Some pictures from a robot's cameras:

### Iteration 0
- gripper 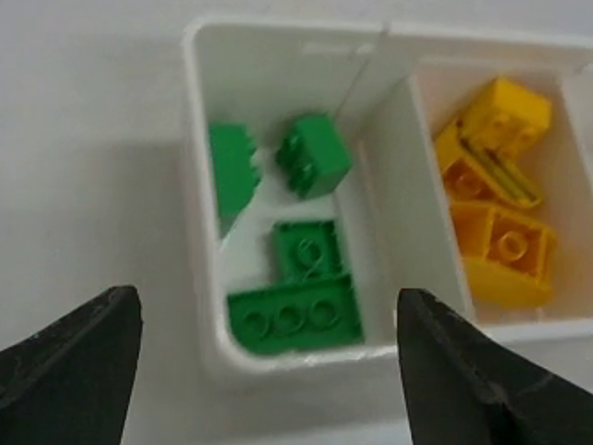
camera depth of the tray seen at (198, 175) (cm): 25.2

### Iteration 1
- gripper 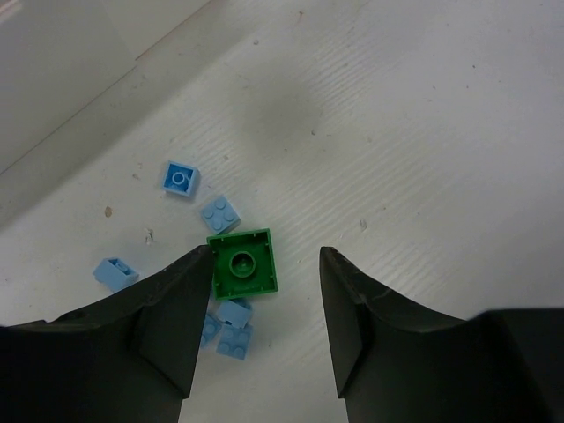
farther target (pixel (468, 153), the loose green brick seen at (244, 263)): pixel (468, 153)
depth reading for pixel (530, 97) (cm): 21.0
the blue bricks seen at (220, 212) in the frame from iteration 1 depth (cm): 18.5

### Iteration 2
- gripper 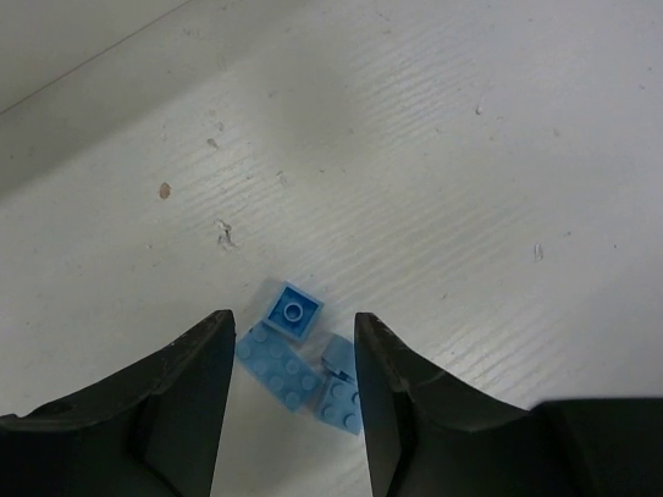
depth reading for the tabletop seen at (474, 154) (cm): 18.9
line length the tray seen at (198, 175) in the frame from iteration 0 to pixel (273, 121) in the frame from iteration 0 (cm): 10.3
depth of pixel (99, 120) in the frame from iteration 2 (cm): 17.0
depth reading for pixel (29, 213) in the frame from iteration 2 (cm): 16.3
